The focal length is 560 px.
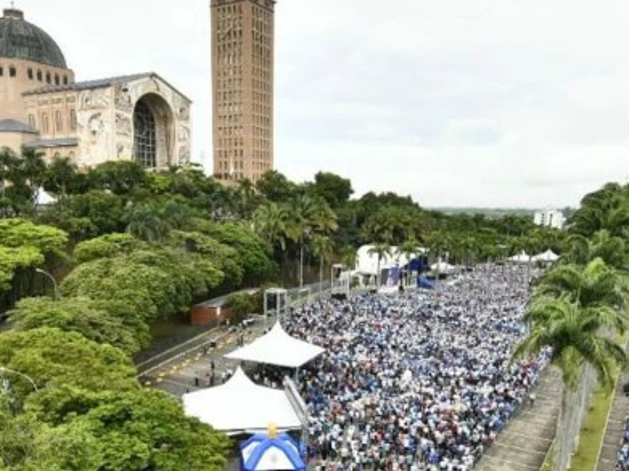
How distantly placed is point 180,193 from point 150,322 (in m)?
39.3

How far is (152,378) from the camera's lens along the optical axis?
33.8 metres

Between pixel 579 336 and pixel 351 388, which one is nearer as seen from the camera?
pixel 579 336

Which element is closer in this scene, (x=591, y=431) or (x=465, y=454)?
(x=465, y=454)

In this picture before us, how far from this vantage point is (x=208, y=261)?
46083 millimetres

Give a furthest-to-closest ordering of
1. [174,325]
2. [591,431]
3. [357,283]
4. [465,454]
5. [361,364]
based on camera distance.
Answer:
[357,283] → [174,325] → [361,364] → [591,431] → [465,454]

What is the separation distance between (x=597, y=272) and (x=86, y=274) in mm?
29814

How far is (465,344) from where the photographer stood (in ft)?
123

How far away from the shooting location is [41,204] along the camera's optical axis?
7156cm

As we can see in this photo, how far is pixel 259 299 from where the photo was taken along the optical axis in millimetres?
51556

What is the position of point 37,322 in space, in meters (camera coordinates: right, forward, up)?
(-13.58, 27.15, -4.26)

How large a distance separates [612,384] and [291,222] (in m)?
45.7

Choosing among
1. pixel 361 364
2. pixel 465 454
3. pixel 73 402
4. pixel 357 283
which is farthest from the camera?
pixel 357 283

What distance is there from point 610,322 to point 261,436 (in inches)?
550

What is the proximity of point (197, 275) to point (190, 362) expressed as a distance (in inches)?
286

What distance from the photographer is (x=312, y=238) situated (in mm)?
66488

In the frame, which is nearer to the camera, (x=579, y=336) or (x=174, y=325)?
(x=579, y=336)

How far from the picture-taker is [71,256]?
51.7 m

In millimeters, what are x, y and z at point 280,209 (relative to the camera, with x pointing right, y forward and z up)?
(-3818, 62410, 2907)

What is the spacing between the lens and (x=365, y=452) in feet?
77.9

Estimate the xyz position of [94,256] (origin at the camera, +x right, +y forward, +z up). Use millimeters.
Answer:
(-17441, 43714, -1648)

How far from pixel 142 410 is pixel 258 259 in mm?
36543

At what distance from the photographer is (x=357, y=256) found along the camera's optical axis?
72.4m
